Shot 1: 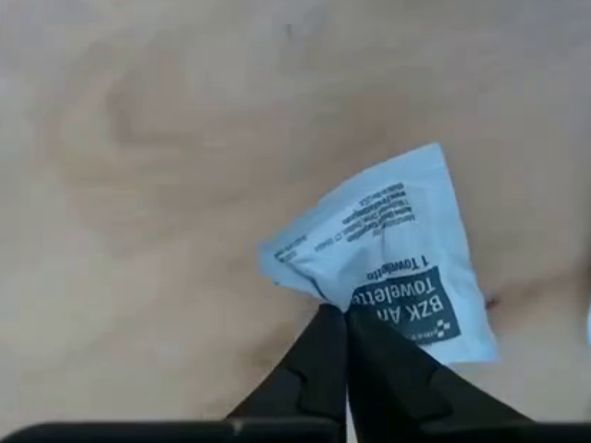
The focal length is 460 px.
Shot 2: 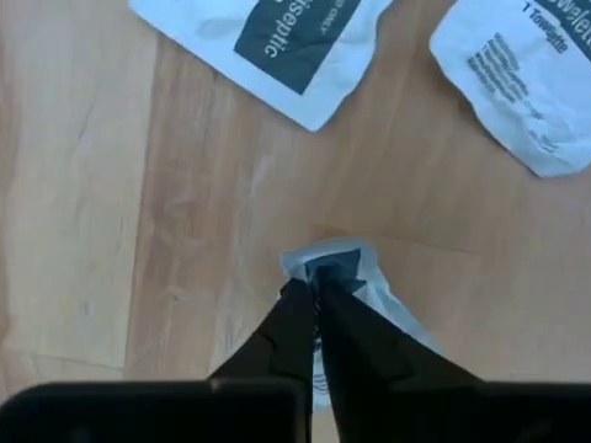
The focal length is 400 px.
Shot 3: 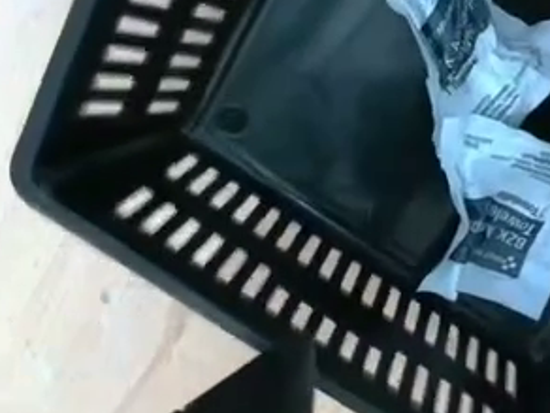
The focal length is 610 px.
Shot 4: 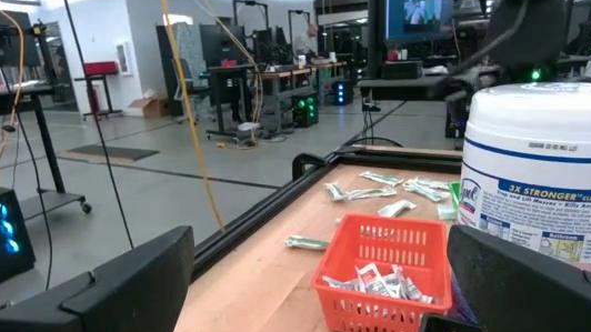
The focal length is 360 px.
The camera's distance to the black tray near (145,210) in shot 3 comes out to 0.150 meters.
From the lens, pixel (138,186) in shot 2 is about 0.095 meters away.
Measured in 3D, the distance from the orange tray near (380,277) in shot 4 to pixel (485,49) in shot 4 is 0.243 meters.
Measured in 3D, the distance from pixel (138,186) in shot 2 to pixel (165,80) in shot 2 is 0.026 meters.
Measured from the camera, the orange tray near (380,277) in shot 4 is 0.364 meters away.
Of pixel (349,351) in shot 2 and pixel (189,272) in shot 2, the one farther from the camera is pixel (189,272) in shot 2.
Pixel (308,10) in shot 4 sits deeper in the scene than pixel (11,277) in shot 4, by 3.392 meters.
